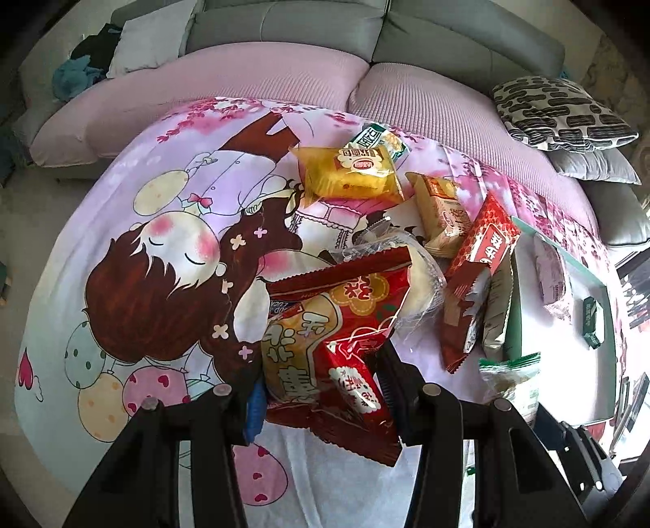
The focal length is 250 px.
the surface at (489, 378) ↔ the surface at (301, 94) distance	506 millimetres
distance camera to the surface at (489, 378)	128 millimetres
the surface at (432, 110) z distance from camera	374 millimetres
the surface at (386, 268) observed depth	94 millimetres
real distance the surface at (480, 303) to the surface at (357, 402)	131 millimetres
